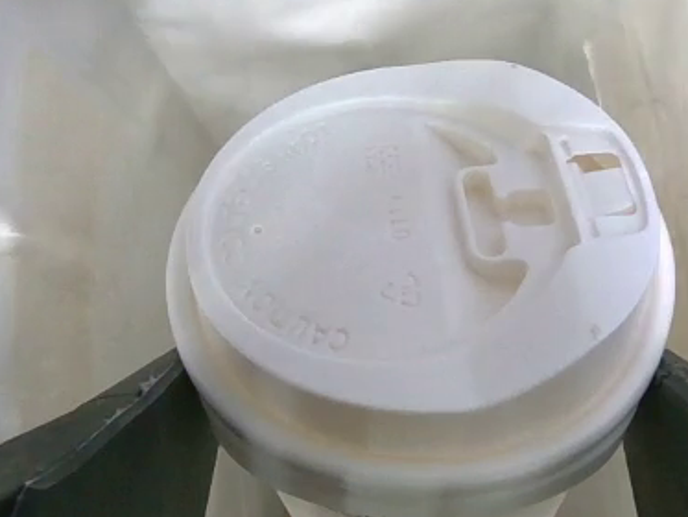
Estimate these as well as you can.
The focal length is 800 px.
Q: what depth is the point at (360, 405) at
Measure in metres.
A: 0.108 metres.
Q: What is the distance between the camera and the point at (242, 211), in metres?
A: 0.133 metres.
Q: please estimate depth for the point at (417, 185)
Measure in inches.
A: 5.4 inches.
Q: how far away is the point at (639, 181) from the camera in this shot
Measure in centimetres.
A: 12.8 centimetres.
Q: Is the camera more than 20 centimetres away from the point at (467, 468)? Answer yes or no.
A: No.
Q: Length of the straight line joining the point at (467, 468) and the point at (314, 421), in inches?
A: 0.9 inches.
